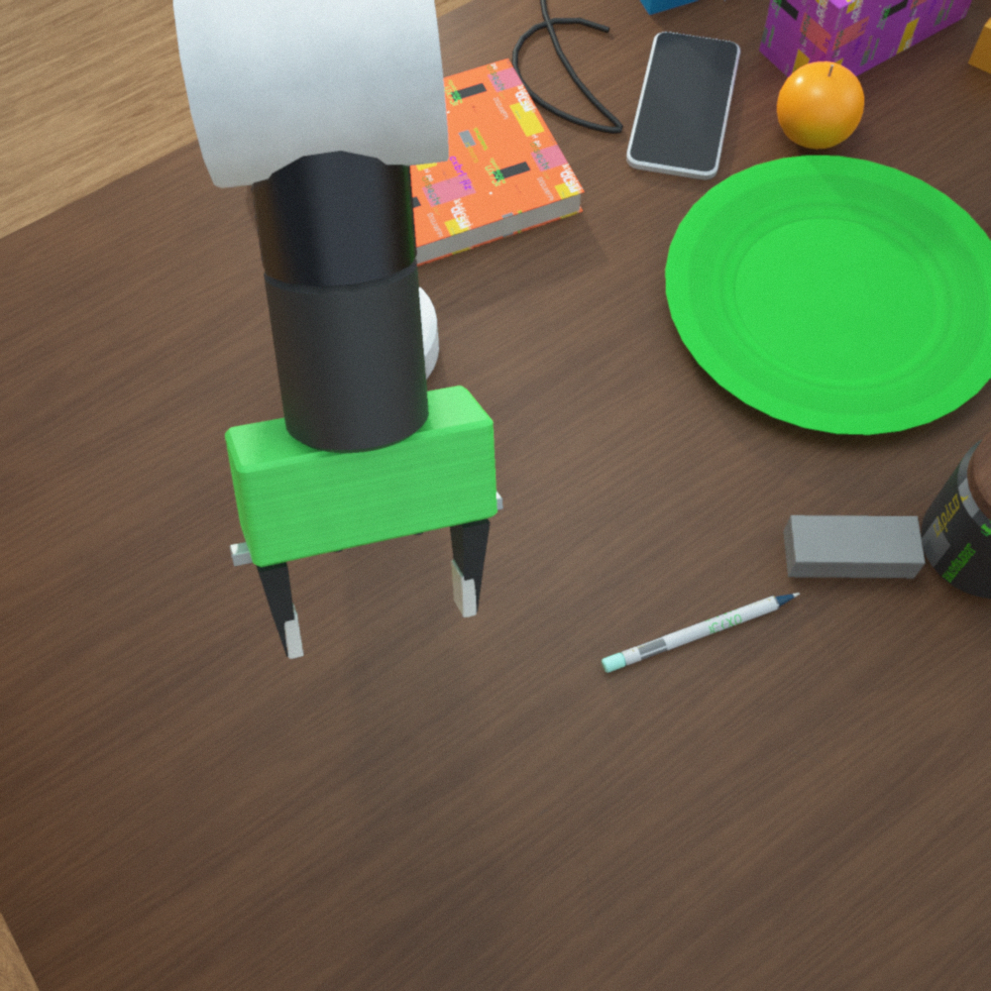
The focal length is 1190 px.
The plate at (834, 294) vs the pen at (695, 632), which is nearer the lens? The pen.
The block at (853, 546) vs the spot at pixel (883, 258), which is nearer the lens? The block at (853, 546).
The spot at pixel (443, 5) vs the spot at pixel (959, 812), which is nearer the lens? The spot at pixel (959, 812).
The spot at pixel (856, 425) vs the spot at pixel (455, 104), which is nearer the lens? The spot at pixel (856, 425).
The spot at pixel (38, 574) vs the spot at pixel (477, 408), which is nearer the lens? The spot at pixel (477, 408).
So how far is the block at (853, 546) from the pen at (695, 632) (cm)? 11.6 centimeters.
